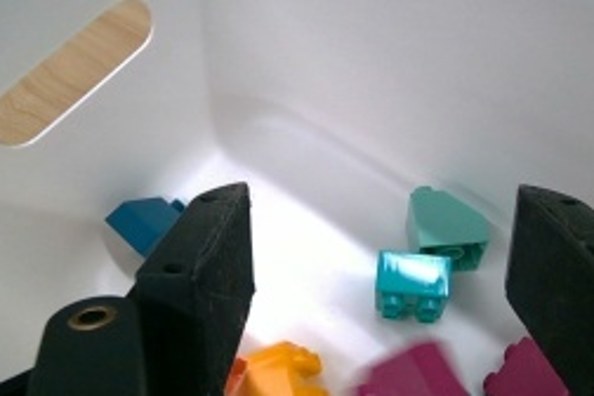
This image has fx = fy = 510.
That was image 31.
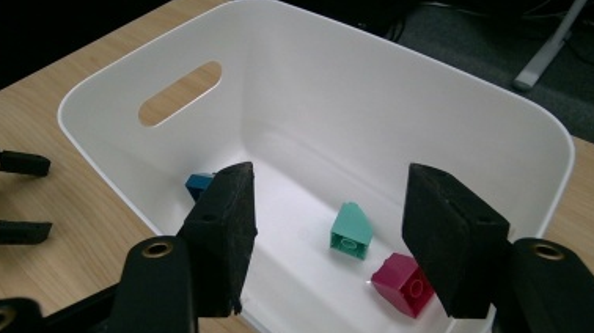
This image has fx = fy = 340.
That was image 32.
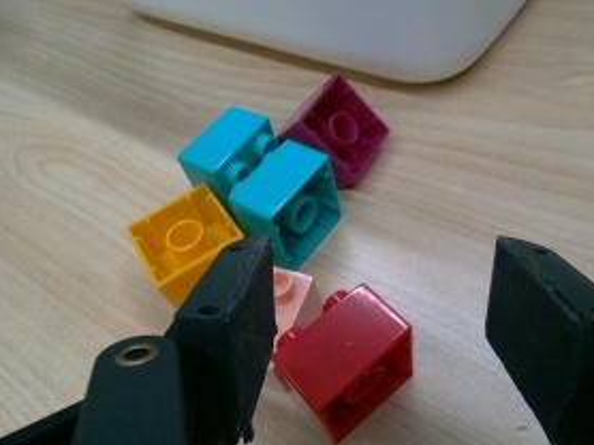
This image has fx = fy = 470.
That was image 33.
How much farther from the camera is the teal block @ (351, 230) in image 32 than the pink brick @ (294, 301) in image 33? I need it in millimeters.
130 mm
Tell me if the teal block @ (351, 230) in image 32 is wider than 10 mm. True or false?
True
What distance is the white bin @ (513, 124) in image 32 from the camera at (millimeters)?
Approximately 197 mm
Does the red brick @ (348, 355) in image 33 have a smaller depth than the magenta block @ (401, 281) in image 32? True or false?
True
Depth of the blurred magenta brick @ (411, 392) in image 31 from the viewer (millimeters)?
Approximately 196 mm
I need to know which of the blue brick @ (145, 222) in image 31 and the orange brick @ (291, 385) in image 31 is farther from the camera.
The blue brick
